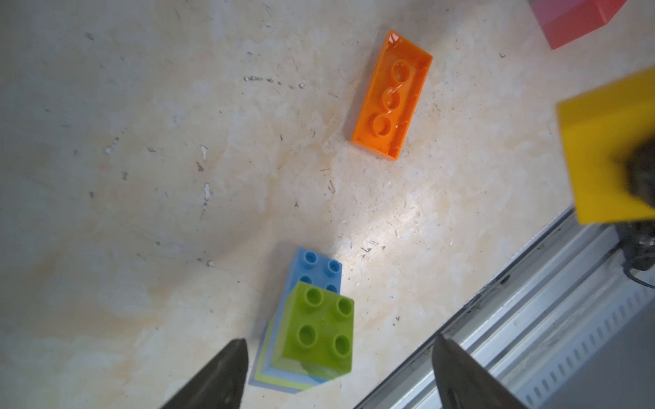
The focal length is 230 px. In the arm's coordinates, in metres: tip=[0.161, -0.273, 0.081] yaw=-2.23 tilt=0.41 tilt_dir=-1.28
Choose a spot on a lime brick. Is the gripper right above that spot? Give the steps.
Lime brick: pixel (319, 328)
Spot straight below the gripper: (333, 340)
Gap right in the picture ≈ -0.006 m
Gap up in the picture ≈ 0.004 m
Picture right, in the arm's axes = (cos(yaw), sin(yaw)) = (cos(-2.23), sin(-2.23)) = (-0.612, -0.790)
Picture up, in the arm's axes = (-sin(yaw), cos(yaw)) = (0.790, -0.612)
Move = gap right × picture right + gap up × picture up = -0.006 × (-0.612, -0.790) + 0.004 × (0.790, -0.612) = (0.007, 0.002) m
Goal = tip + move = (0.161, -0.273) + (0.007, 0.002) = (0.168, -0.271) m
Distance to move = √(0.007² + 0.002²) = 0.007 m
Lined up (within 0.02 m)? 0.007 < 0.02, so yes
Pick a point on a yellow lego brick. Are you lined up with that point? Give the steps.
Yellow lego brick: pixel (608, 117)
Spot straight below the gripper: (333, 340)
Gap right in the picture ≈ 0.050 m
Gap up in the picture ≈ 0.076 m
Picture right, in the arm's axes = (cos(yaw), sin(yaw)) = (cos(-2.23), sin(-2.23)) = (-0.612, -0.790)
Picture up, in the arm's axes = (-sin(yaw), cos(yaw)) = (0.790, -0.612)
Move = gap right × picture right + gap up × picture up = 0.050 × (-0.612, -0.790) + 0.076 × (0.790, -0.612) = (0.029, -0.086) m
Goal = tip + move = (0.161, -0.273) + (0.029, -0.086) = (0.190, -0.359) m
Distance to move = √(0.029² + (-0.086)²) = 0.091 m
Lined up (within 0.02 m)? 0.091 ≥ 0.02, so no
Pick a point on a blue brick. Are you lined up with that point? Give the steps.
Blue brick: pixel (312, 269)
Spot straight below the gripper: (333, 340)
Gap right in the picture ≈ -0.003 m
Gap up in the picture ≈ 0.017 m
Picture right, in the arm's axes = (cos(yaw), sin(yaw)) = (cos(-2.23), sin(-2.23)) = (-0.612, -0.790)
Picture up, in the arm's axes = (-sin(yaw), cos(yaw)) = (0.790, -0.612)
Move = gap right × picture right + gap up × picture up = -0.003 × (-0.612, -0.790) + 0.017 × (0.790, -0.612) = (0.015, -0.008) m
Goal = tip + move = (0.161, -0.273) + (0.015, -0.008) = (0.176, -0.281) m
Distance to move = √(0.015² + (-0.008)²) = 0.017 m
Lined up (within 0.02 m)? 0.017 < 0.02, so yes
